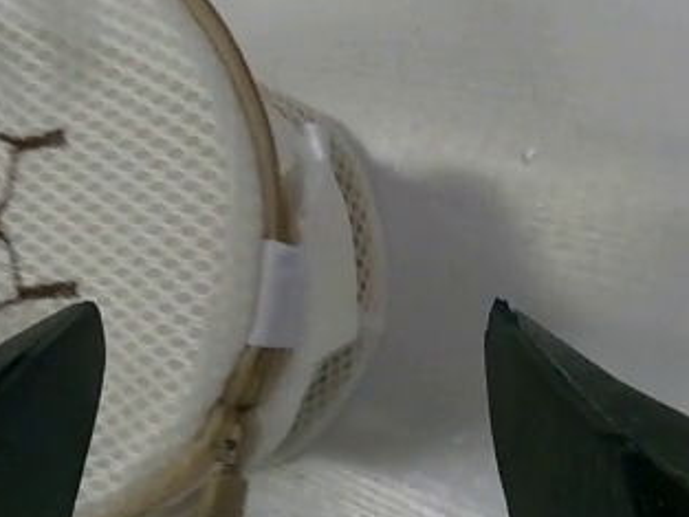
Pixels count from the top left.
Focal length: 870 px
[request] What is the direct line distance between the point at (x=359, y=128) and the point at (x=219, y=247)?
Options: 3.6 cm | 16.7 cm | 7.7 cm
[reply] 16.7 cm
[request] From where this photo was taken, how far away is the point at (x=632, y=181)?
Options: 45.3 cm | 30.6 cm
[reply] 30.6 cm
[request] Depth reading at the point at (x=359, y=128)?
Options: 35.4 cm | 272.7 cm | 69.9 cm | 138.0 cm
[reply] 35.4 cm
[request] What depth does the camera see the point at (x=639, y=507) at?
Options: 7.8 cm | 3.2 cm | 2.1 cm | 5.0 cm
[reply] 7.8 cm
[request] camera to the point at (x=214, y=346) distance pls
Options: 91.9 cm | 9.1 cm | 19.7 cm | 42.5 cm
[reply] 19.7 cm
[request] Now find how far the point at (x=632, y=181) is from the point at (x=428, y=223).
Options: 7.6 cm | 13.1 cm
[reply] 7.6 cm
